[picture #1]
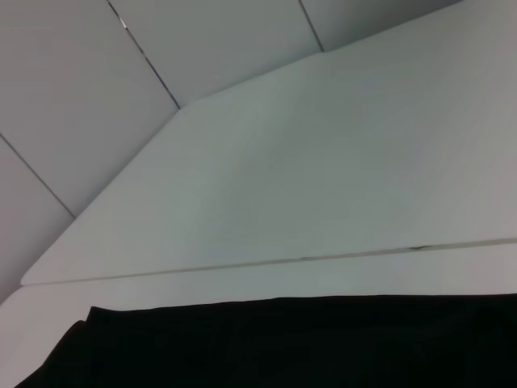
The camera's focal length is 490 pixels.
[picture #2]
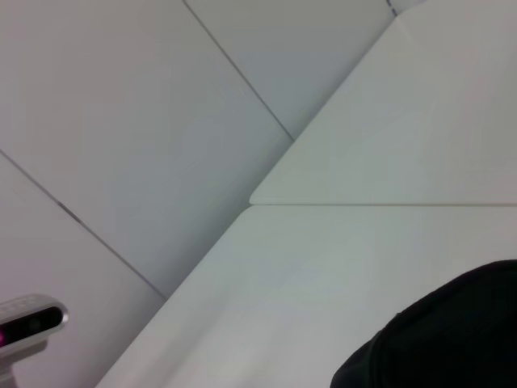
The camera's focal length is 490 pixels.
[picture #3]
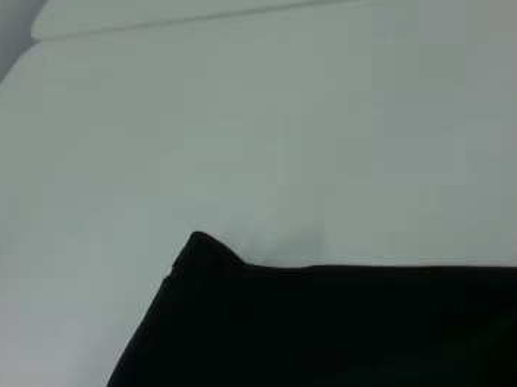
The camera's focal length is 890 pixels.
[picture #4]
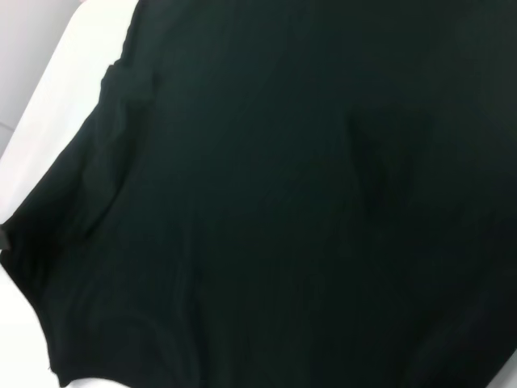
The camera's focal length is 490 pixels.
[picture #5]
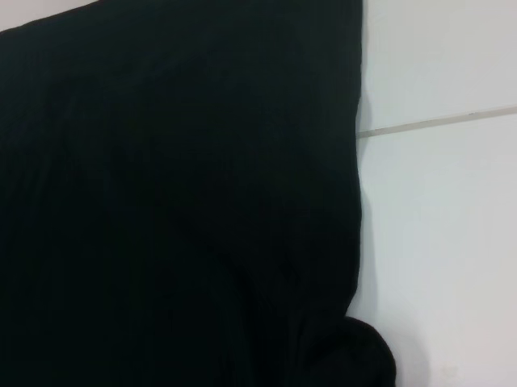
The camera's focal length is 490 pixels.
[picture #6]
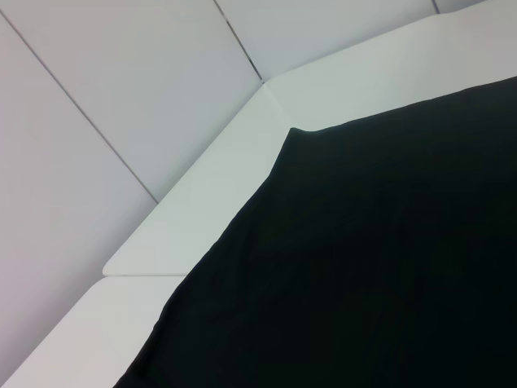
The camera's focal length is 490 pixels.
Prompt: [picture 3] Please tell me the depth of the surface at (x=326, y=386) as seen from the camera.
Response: approximately 33 centimetres

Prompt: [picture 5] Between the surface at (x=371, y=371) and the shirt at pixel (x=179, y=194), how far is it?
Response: approximately 17 centimetres

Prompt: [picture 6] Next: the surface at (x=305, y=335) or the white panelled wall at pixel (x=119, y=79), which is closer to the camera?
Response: the surface at (x=305, y=335)

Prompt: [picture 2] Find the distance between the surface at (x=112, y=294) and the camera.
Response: approximately 82 centimetres

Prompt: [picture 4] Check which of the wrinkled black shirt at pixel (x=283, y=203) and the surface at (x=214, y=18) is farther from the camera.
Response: the surface at (x=214, y=18)

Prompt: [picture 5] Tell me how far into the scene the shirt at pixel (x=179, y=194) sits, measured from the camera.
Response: approximately 32 centimetres

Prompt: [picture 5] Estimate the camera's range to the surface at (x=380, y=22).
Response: approximately 37 centimetres

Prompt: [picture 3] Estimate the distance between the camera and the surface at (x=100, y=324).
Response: approximately 44 centimetres

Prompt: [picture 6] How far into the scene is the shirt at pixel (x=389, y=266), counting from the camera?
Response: approximately 42 centimetres

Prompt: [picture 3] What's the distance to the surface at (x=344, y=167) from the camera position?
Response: approximately 40 centimetres

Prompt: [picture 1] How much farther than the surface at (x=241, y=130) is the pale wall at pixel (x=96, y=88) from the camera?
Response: approximately 16 centimetres

